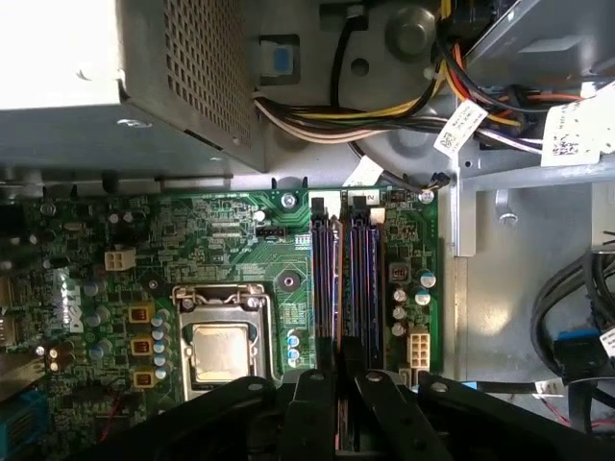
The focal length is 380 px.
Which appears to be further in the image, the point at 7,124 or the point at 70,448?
the point at 70,448

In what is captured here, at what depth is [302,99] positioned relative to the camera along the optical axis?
0.206 metres

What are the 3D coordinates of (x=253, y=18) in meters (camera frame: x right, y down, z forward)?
(-0.030, -0.116, 0.203)

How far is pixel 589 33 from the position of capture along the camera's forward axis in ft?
0.420

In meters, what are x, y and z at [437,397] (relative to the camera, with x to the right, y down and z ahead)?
(0.035, 0.044, 0.102)

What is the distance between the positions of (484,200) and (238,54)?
0.152 m

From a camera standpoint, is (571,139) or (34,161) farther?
(34,161)

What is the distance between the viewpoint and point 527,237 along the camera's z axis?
21.6 centimetres

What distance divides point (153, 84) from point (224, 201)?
0.136 m

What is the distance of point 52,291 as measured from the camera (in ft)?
0.693

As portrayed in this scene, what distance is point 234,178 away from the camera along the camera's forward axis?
0.207 meters

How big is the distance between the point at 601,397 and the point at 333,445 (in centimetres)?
19.8

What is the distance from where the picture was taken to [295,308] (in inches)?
8.12

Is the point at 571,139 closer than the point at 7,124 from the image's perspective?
No

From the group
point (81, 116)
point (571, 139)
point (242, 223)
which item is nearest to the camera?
point (81, 116)

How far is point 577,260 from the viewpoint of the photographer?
0.207m

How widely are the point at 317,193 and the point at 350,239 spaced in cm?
3.1

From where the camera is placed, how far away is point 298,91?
206mm

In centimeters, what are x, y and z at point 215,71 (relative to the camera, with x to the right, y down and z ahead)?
(-2.8, -5.0, 11.6)

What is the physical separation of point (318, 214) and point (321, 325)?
2.30 inches

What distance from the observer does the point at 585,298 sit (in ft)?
0.707

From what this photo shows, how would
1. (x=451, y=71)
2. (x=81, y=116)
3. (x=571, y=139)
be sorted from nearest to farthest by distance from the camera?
(x=81, y=116) < (x=571, y=139) < (x=451, y=71)

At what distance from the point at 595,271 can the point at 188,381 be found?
0.223m
